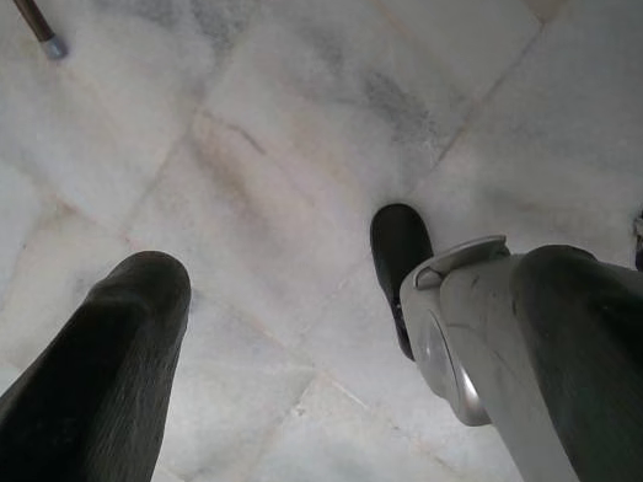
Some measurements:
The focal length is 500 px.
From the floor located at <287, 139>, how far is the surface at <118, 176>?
210 mm
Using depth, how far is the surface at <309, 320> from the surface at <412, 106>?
274 mm
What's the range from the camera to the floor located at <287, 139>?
576 mm
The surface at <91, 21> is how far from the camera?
579 mm
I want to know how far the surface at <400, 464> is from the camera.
606 mm
